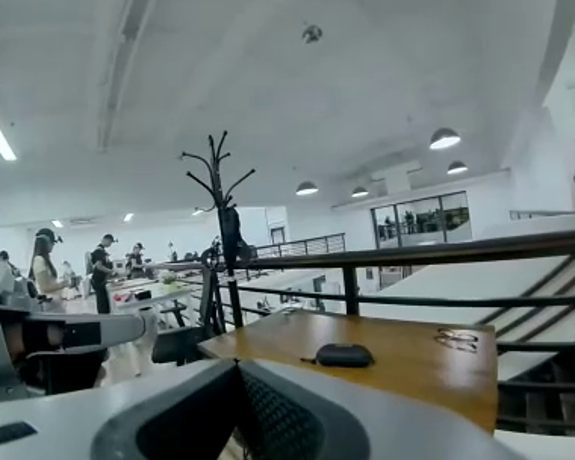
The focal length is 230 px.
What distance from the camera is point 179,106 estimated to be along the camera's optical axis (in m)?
3.330

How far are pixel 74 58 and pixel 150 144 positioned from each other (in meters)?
2.491

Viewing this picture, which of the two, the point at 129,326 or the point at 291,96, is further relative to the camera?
the point at 291,96

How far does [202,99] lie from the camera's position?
10.959 ft

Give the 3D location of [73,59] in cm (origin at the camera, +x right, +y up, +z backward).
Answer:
(-231.4, 208.9, -157.1)

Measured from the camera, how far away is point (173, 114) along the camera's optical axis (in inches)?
136.38

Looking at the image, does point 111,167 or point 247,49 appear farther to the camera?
point 111,167

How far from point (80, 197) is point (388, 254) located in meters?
5.053

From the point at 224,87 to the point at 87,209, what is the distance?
353.2 cm

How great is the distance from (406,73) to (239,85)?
275.0 centimetres

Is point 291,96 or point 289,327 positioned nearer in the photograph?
point 289,327

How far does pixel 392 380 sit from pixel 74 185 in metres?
5.244

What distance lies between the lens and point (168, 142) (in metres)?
4.210

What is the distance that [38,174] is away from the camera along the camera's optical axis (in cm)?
265.4

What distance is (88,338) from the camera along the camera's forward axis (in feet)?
0.426

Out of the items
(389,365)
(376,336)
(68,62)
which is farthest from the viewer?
(68,62)

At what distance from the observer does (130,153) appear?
3793 millimetres

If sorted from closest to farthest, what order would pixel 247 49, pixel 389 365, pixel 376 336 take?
pixel 389 365 → pixel 376 336 → pixel 247 49

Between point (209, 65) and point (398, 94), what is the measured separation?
10.970 feet

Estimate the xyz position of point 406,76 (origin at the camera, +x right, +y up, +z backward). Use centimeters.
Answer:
(209.5, 256.7, -341.8)

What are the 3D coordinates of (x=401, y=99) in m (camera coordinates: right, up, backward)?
(2.261, 2.485, -4.029)

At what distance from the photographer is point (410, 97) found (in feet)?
13.032

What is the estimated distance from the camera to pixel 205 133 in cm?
435.9
